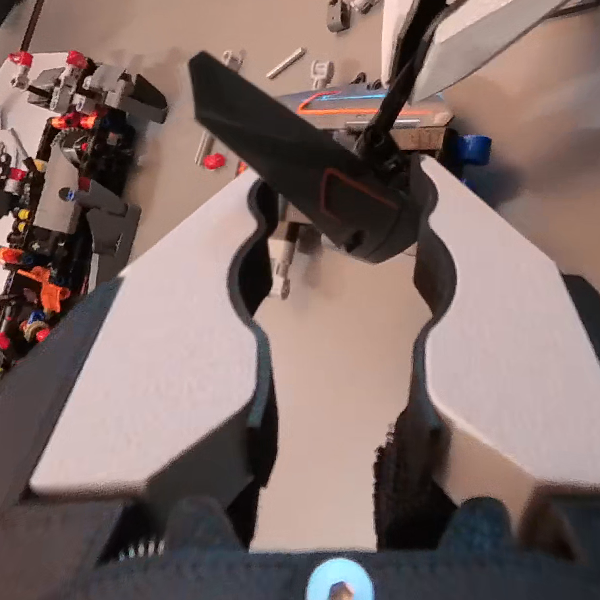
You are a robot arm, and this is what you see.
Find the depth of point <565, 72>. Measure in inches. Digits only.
6.5
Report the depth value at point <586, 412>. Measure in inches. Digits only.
2.8
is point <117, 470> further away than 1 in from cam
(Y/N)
Y
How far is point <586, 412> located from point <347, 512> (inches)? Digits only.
5.9
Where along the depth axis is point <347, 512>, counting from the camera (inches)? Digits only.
8.2
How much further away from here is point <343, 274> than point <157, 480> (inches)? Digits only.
6.0
